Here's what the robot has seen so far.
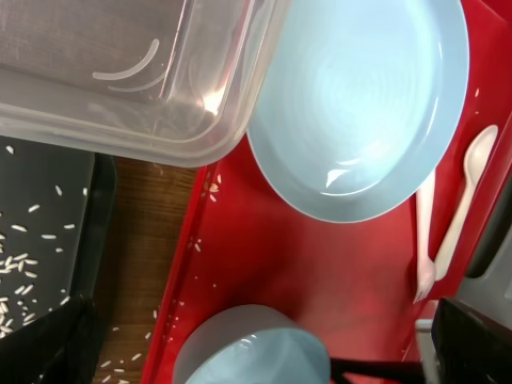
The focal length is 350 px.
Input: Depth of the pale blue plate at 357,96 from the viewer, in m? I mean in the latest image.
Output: Roughly 0.246 metres
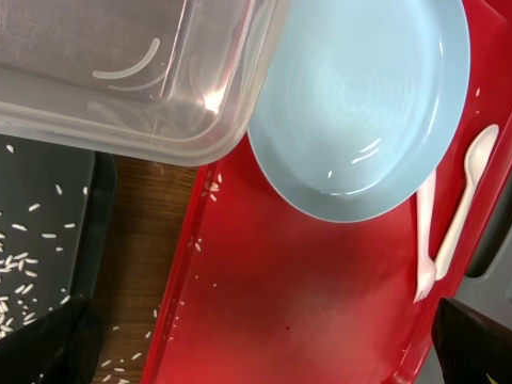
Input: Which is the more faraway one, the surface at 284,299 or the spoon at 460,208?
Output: The spoon at 460,208
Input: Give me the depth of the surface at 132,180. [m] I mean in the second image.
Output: Roughly 0.208 metres
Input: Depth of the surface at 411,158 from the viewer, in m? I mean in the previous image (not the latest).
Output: Roughly 0.274 metres
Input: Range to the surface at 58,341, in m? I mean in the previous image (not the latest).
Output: Roughly 0.078 metres
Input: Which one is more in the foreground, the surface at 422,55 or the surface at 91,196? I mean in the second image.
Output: The surface at 91,196
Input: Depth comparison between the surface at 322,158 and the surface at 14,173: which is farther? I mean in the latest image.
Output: The surface at 322,158
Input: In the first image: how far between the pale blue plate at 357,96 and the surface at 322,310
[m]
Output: Roughly 0.180 metres
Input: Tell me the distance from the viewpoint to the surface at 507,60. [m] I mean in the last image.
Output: Roughly 0.295 metres
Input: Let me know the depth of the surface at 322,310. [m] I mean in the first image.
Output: Roughly 0.299 metres
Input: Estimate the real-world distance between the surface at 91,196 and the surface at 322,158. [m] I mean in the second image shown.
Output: Roughly 0.152 metres
